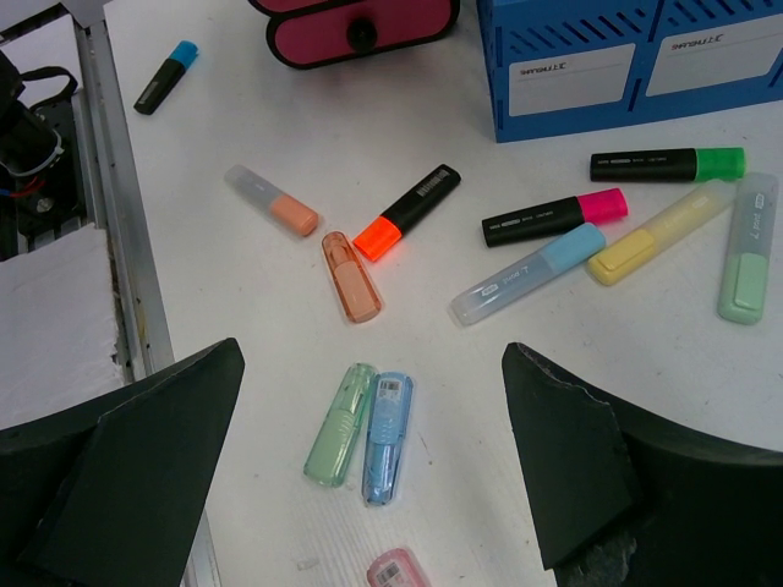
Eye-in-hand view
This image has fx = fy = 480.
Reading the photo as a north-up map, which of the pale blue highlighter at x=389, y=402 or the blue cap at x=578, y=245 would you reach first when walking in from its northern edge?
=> the blue cap
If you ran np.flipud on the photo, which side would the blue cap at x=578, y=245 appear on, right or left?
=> right
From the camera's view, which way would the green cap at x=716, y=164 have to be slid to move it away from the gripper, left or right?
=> right
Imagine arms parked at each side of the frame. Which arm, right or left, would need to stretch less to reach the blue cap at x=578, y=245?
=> right
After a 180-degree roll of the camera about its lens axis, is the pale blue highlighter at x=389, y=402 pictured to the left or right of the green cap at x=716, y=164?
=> right
